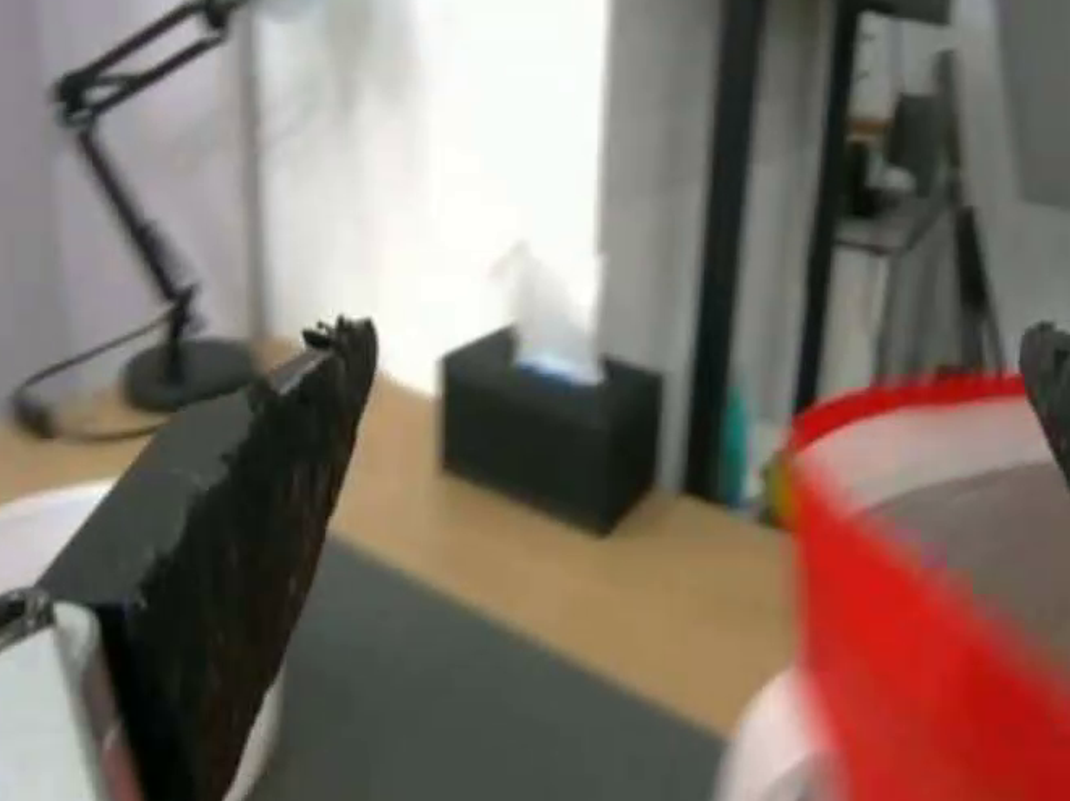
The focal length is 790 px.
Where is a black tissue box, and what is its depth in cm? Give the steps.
Pixel: (564, 447)
Opposite edges: (441, 398), (656, 461)
Size in the image = √((656 - 441)² + (461 - 398)²) = 224 px
Physical size ≈ 21.8 cm
Distance from the camera = focal length · physical size / size in the image = 790 · 21.8 / 224 = 76.9 cm
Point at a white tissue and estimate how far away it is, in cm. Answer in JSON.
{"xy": [552, 280], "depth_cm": 76.1}
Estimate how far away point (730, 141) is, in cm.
85.2
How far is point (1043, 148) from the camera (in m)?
1.657
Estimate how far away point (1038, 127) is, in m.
1.649
